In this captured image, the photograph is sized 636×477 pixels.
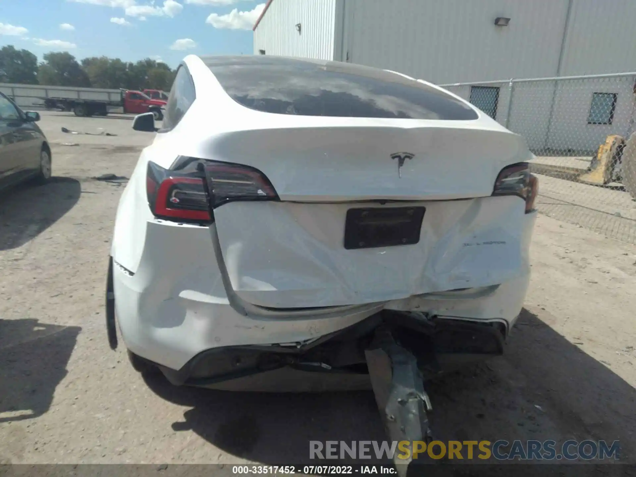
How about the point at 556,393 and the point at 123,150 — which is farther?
the point at 123,150

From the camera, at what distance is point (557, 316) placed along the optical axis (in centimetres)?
376

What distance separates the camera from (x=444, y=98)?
106 inches

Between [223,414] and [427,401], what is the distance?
1.16m

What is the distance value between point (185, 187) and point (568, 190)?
379 inches

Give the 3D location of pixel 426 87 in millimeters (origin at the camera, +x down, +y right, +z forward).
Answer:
(-921, 662, 2896)

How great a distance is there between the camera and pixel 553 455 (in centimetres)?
231

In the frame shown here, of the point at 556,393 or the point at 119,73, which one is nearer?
the point at 556,393

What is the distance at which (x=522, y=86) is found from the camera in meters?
18.0

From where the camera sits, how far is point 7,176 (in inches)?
253

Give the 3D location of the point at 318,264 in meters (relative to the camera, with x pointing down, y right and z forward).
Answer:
(0.10, 0.00, 1.86)

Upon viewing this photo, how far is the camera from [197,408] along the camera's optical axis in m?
2.52

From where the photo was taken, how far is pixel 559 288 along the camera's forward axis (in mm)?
4336

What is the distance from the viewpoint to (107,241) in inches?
204

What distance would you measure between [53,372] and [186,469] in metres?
1.20

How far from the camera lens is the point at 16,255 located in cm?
464

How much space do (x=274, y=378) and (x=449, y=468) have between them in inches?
37.2

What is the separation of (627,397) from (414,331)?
5.26 ft

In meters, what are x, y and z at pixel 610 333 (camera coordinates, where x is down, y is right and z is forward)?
(0.71, 2.18, 3.53)

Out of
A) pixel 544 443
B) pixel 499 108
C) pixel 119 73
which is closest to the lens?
pixel 544 443

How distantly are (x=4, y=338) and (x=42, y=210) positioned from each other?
388 centimetres

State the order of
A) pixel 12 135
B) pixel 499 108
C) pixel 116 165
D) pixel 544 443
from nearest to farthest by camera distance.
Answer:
pixel 544 443 → pixel 12 135 → pixel 116 165 → pixel 499 108
